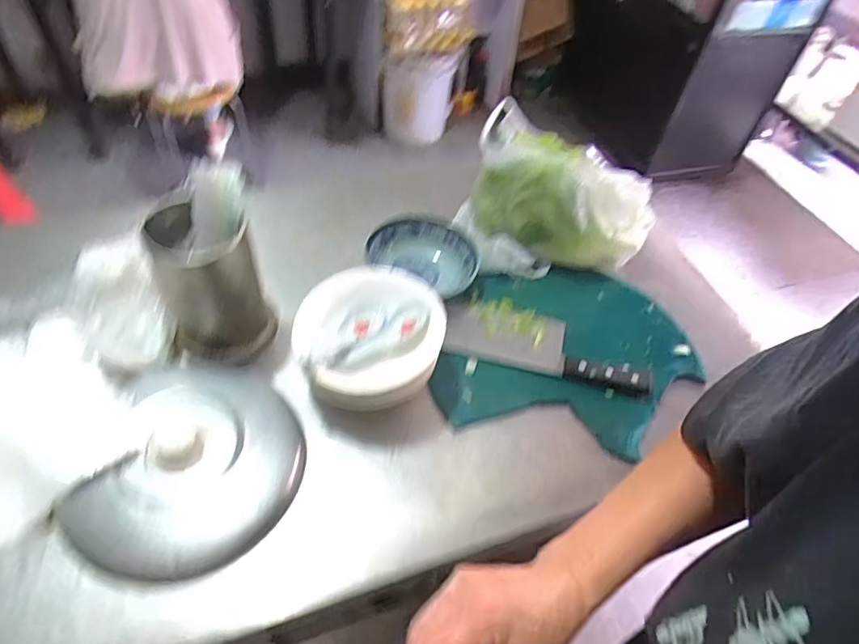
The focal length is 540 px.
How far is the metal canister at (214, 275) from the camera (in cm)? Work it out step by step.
Edge pixels: (182, 188), (235, 363)
Actual size ≈ 20.0 cm
Apparent size = sqrt((235 - 182)^2 + (363 - 188)^2) = 183 px
Distance = focal length * actual size / apparent size = 540 * 20.0 / 183 = 59.0 cm
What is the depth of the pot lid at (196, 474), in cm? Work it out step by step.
Edge pixels: (250, 372), (127, 578)
Actual size ≈ 22.8 cm
Apparent size = sqrt((250 - 127)^2 + (578 - 372)^2) = 240 px
Distance = focal length * actual size / apparent size = 540 * 22.8 / 240 = 51.3 cm
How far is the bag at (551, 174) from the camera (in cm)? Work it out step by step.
Edge pixels: (479, 138), (647, 238)
Actual size ≈ 25.9 cm
Apparent size = sqrt((647 - 479)^2 + (238 - 138)^2) = 196 px
Distance = focal length * actual size / apparent size = 540 * 25.9 / 196 = 71.4 cm
